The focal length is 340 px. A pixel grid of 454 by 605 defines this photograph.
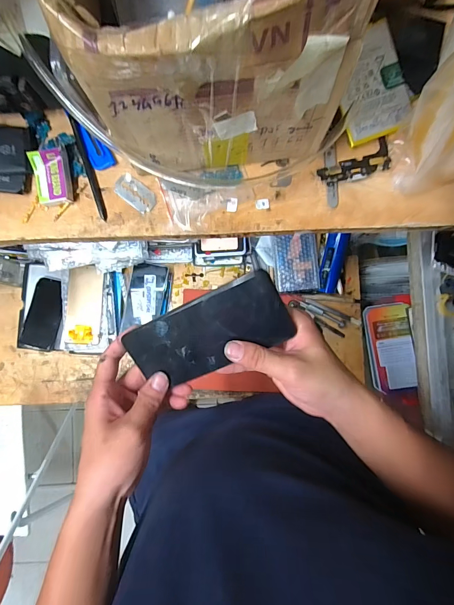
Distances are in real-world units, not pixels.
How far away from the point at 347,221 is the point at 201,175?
5.57 inches

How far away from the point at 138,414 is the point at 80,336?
411 mm

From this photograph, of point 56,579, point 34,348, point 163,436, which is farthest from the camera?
point 34,348

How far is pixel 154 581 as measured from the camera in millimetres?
249

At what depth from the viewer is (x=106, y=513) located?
311mm

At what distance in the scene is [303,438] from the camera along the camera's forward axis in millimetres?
413

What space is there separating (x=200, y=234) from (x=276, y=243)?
374 mm

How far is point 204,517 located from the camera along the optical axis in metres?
0.284

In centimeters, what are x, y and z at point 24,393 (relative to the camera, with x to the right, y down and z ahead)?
(-41.6, 18.7, 69.9)

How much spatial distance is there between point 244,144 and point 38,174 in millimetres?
186

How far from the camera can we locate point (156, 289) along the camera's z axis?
689mm

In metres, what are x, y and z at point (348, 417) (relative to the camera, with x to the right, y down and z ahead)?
(0.116, 0.109, 0.324)

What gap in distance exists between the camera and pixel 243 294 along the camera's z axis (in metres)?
0.314

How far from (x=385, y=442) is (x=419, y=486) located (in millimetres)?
49

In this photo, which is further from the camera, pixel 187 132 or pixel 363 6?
pixel 187 132

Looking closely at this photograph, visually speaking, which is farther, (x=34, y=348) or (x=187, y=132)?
(x=34, y=348)

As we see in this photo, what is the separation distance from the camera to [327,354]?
1.024ft

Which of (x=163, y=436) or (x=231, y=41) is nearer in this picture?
(x=231, y=41)

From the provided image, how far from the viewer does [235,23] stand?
15.6 centimetres

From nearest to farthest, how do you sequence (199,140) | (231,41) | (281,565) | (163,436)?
1. (231,41)
2. (281,565)
3. (199,140)
4. (163,436)

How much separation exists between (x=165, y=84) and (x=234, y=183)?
0.414ft

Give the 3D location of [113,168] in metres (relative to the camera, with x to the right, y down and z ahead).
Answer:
(-0.107, -0.127, 0.320)

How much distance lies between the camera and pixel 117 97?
8.20 inches
